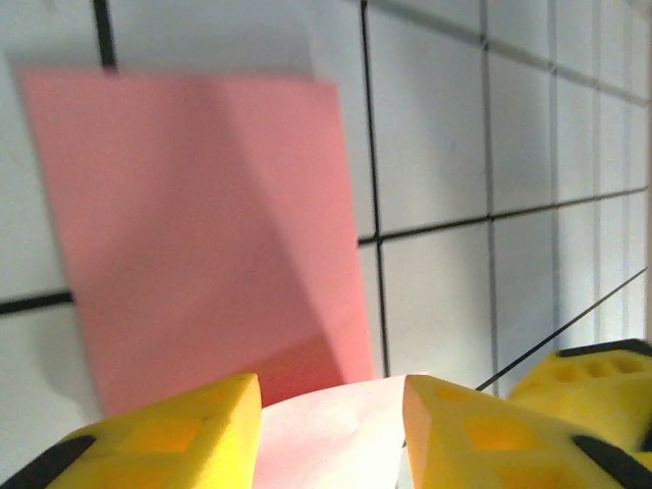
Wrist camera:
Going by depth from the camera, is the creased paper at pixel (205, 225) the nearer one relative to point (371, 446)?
Yes.

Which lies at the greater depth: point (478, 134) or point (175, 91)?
Point (478, 134).

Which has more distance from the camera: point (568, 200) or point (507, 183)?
Point (568, 200).

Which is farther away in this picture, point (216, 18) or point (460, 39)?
Point (460, 39).

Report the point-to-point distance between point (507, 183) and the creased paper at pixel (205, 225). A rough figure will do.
Approximately 20 cm.

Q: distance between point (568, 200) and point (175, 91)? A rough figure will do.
Approximately 32 cm.

